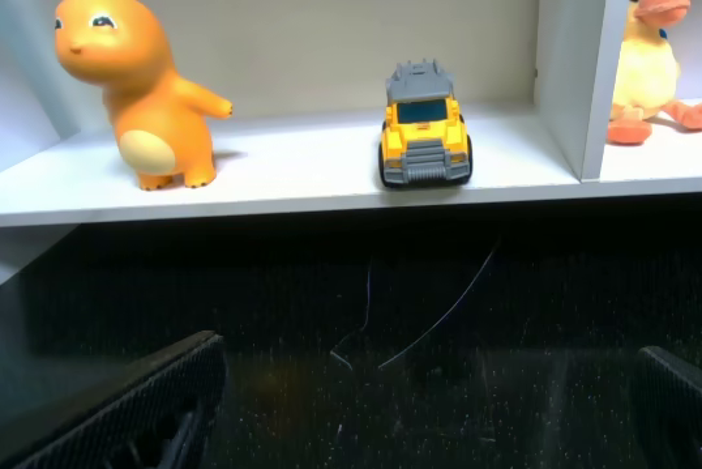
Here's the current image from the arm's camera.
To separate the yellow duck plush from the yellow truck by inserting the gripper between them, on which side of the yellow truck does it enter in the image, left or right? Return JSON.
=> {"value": "right"}
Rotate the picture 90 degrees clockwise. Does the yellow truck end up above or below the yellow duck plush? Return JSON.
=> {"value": "above"}
